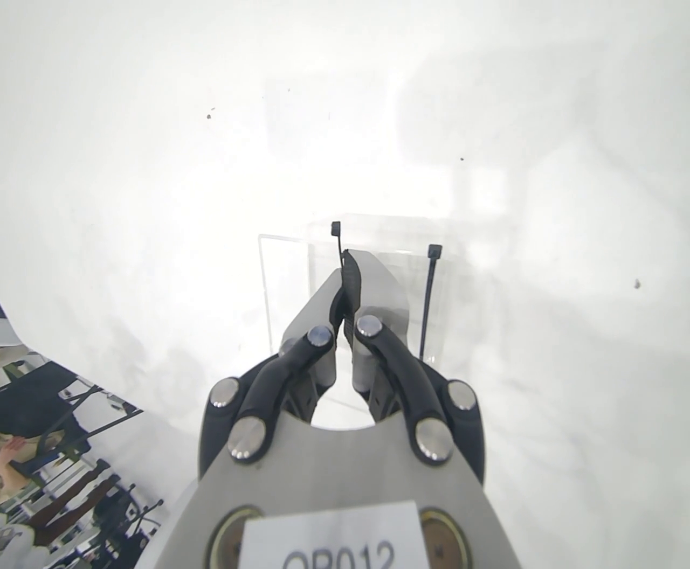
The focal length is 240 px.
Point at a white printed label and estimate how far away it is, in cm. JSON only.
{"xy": [331, 534], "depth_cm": 4.7}
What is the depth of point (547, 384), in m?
0.131
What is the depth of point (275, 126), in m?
0.139
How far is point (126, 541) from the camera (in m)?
2.833
